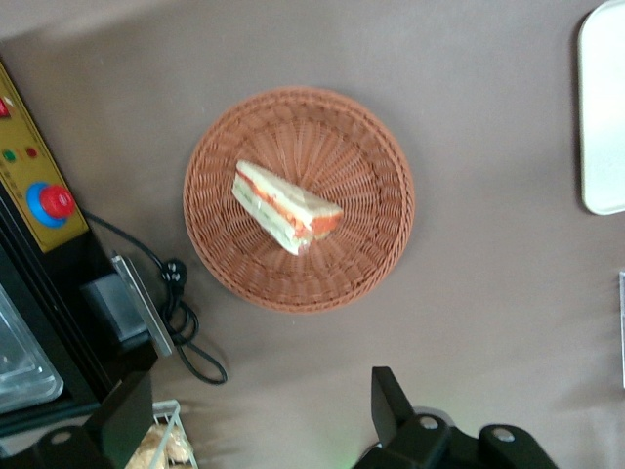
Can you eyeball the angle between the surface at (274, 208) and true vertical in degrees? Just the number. 54
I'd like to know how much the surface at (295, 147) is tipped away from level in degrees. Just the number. 7
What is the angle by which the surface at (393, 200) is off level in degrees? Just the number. 41
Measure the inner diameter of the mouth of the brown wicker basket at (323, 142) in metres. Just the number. 0.27
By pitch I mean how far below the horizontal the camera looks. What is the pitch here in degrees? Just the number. 74
